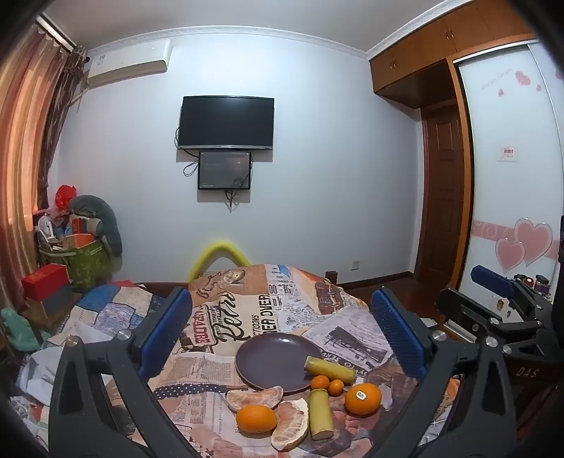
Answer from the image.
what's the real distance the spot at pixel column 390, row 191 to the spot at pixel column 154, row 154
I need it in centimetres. 220.1
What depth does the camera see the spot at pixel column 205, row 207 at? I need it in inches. 62.9
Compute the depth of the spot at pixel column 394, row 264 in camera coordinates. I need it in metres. 2.216
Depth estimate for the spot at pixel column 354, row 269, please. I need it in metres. 2.064
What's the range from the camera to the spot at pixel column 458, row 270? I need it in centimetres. 107.7
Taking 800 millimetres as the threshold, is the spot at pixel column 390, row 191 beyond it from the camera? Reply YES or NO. YES
